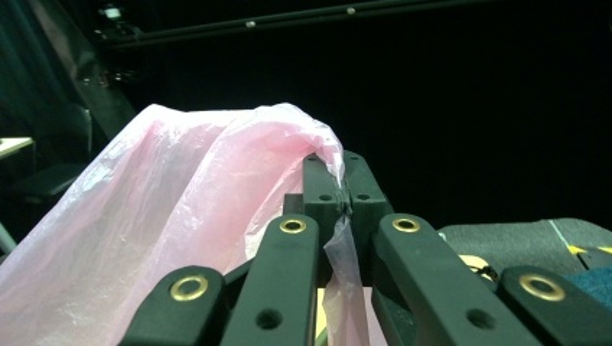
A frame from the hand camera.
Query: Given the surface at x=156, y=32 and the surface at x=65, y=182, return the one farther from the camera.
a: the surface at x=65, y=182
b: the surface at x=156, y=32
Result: a
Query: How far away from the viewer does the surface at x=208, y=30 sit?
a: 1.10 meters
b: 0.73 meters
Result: a
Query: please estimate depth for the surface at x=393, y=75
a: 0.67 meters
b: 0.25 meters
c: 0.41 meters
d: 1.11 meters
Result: d
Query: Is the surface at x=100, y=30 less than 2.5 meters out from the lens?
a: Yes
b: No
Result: a
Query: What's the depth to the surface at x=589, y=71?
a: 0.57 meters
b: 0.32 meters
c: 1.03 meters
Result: c
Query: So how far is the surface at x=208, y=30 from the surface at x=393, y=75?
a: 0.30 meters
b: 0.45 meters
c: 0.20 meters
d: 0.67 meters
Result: d
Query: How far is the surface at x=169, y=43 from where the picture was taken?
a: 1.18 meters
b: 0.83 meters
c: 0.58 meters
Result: a
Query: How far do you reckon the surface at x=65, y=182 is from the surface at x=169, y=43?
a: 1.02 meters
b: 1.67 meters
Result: a
